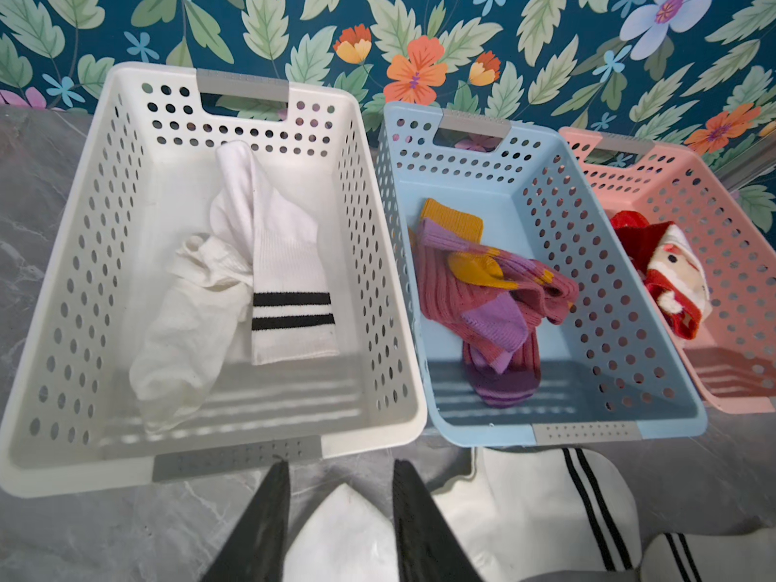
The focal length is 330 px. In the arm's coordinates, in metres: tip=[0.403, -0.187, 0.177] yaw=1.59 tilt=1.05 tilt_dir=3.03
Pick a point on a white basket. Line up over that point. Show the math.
White basket: pixel (63, 302)
Spot straight below the gripper: (296, 498)
Gap right in the image ≈ -0.146 m
Gap up in the image ≈ 0.086 m
Image right, in the arm's axes = (cos(yaw), sin(yaw)) = (cos(1.59), sin(1.59)) = (-0.019, 1.000)
Image up, in the arm's axes = (-sin(yaw), cos(yaw)) = (-1.000, -0.019)
Move = gap right * image right + gap up * image up = -0.146 * (-0.019, 1.000) + 0.086 * (-1.000, -0.019) = (-0.083, -0.148) m
Goal = tip + move = (0.403, -0.187) + (-0.083, -0.148) = (0.320, -0.335) m
Distance to move = sqrt((-0.083)^2 + (-0.148)^2) = 0.170 m
Lined up before the move (within 0.02 m)? 0.170 >= 0.02, so no
